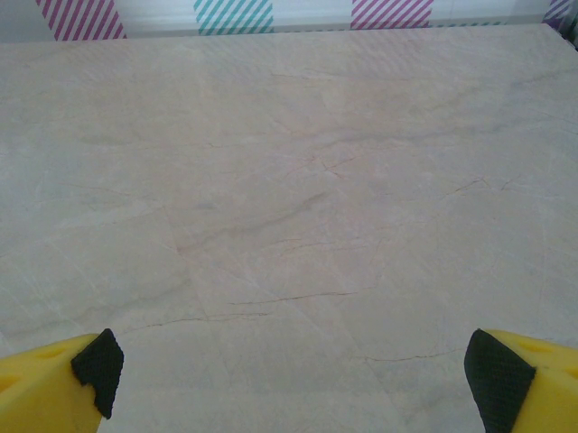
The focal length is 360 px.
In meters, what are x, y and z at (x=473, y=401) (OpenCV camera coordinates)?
(0.077, 0.076, 0.144)

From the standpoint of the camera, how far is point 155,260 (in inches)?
7.77

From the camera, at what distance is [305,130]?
0.877 feet

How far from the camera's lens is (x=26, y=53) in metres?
0.380

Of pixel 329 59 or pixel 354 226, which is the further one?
pixel 329 59

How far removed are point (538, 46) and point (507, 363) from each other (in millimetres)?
378

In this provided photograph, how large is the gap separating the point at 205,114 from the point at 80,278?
6.25 inches

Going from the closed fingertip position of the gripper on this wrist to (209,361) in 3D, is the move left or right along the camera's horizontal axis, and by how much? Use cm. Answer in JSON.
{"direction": "left", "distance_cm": 3.6}

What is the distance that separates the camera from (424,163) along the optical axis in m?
0.238

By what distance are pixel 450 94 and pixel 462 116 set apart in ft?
0.104

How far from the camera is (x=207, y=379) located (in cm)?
15.5

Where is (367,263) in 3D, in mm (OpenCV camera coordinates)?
(44, 25, 190)

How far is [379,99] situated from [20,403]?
0.953 feet

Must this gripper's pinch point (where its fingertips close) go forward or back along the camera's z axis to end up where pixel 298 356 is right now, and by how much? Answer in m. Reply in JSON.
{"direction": "forward", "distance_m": 0.067}

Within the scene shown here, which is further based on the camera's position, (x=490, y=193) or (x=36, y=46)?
(x=36, y=46)

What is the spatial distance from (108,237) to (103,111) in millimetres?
144

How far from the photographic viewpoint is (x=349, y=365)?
0.156m

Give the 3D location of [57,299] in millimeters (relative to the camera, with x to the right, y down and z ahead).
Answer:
(-119, 43, 184)

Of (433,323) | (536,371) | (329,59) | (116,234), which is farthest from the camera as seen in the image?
(329,59)

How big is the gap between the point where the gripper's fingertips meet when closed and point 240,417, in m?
0.073

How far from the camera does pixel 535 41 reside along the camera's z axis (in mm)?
344

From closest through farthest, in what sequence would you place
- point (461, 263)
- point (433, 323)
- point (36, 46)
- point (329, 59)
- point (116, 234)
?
1. point (433, 323)
2. point (461, 263)
3. point (116, 234)
4. point (329, 59)
5. point (36, 46)

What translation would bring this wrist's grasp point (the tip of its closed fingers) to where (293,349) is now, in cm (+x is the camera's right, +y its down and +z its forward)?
(0.2, 2.5, 6.9)

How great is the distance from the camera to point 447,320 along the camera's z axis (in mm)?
167

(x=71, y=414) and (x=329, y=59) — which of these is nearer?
(x=71, y=414)

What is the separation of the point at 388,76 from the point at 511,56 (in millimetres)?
122

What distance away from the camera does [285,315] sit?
17.3 cm
